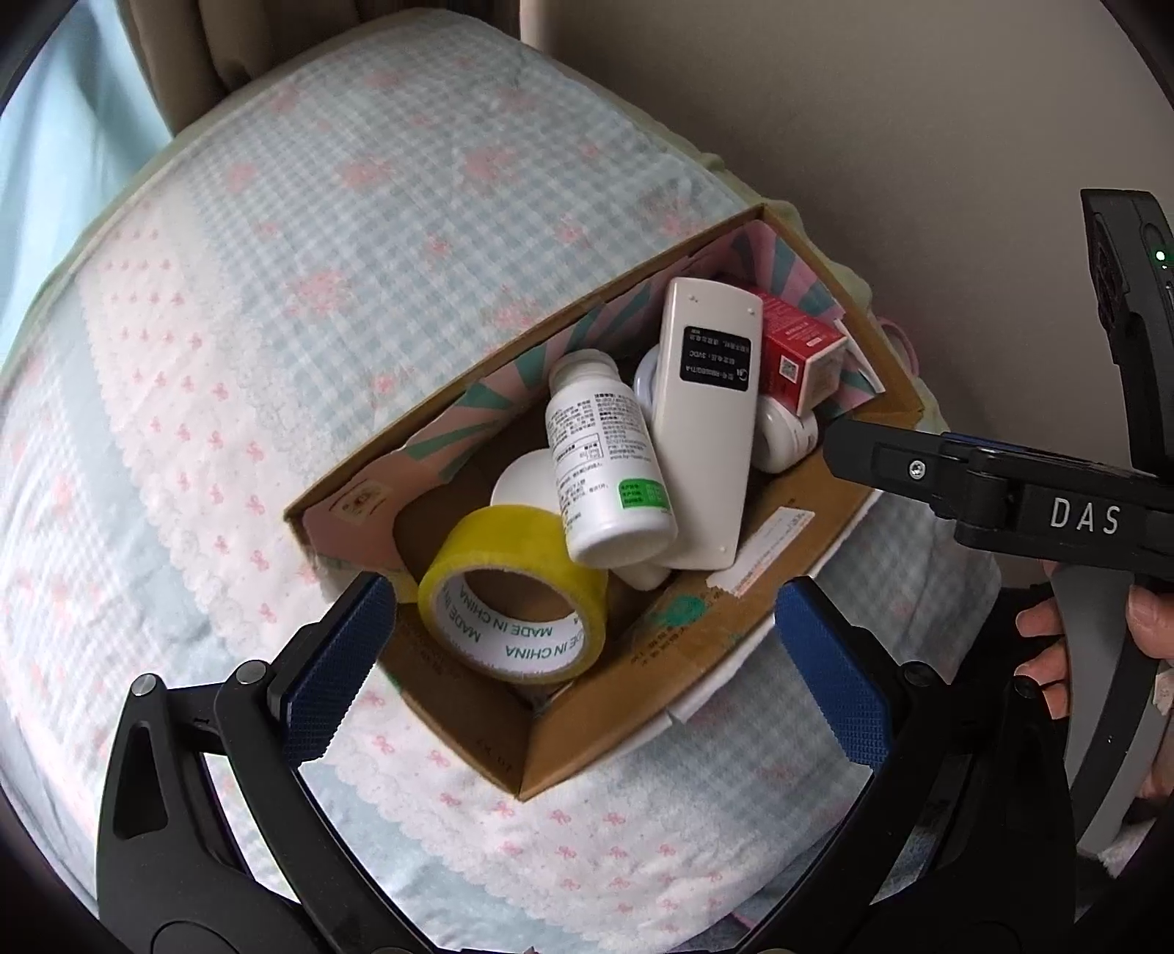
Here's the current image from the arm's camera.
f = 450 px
Operator: Stitching this image onto the right end of a panorama, would the white jar sit nearer the stitch line than the far edge?
Robot: No
Operator: Is the yellow tape roll's pixel column index in the image lower than the white jar's?
Robot: Yes
